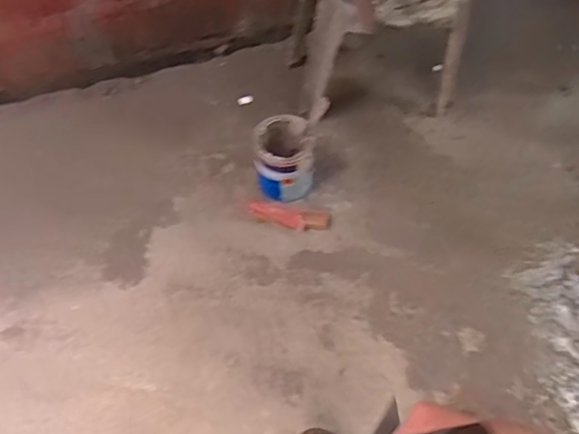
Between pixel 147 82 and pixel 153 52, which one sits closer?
pixel 147 82

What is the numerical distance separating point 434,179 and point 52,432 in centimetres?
119.1

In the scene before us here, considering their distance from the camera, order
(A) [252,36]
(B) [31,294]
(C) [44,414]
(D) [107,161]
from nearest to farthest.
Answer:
(C) [44,414] → (B) [31,294] → (D) [107,161] → (A) [252,36]

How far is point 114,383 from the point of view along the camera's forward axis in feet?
4.356

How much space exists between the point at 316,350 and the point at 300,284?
0.181 meters

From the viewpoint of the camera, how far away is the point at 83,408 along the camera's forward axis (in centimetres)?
129.7

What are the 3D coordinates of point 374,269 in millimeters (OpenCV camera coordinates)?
(230, 143, 1454)

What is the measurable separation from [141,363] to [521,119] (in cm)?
128.3

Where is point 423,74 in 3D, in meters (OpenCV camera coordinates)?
(0.425, -0.451, 1.705)

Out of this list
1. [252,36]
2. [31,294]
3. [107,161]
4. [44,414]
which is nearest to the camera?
[44,414]

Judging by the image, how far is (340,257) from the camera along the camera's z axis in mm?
1466

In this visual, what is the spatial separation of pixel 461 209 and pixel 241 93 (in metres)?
0.743

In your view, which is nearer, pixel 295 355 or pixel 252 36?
pixel 295 355

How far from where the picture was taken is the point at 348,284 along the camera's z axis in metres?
1.442

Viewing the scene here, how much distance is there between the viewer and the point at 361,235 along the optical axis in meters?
1.535

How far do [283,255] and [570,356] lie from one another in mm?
758

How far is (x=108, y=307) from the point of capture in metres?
1.411

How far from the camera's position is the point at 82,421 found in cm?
128.3

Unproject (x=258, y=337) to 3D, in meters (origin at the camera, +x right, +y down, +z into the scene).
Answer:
(-0.078, 0.308, 1.371)

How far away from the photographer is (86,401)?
130.3cm

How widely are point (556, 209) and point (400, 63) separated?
655 mm

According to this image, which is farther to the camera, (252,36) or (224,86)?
(252,36)

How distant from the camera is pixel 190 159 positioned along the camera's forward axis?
5.177 ft
